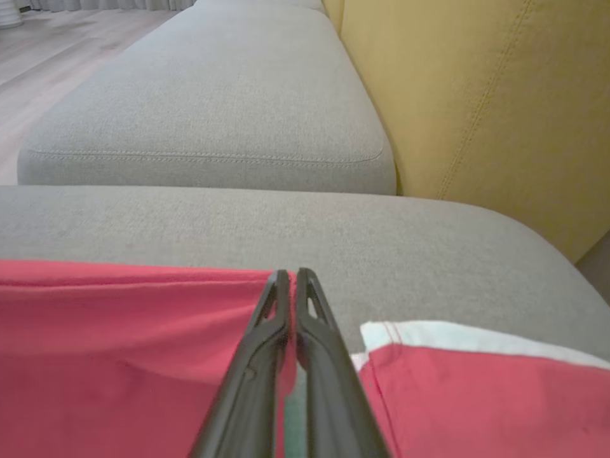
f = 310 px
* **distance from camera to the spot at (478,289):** 23cm
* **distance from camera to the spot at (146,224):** 24cm
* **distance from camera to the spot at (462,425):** 12cm
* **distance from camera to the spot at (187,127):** 42cm
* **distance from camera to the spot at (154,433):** 13cm
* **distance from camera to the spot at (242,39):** 72cm
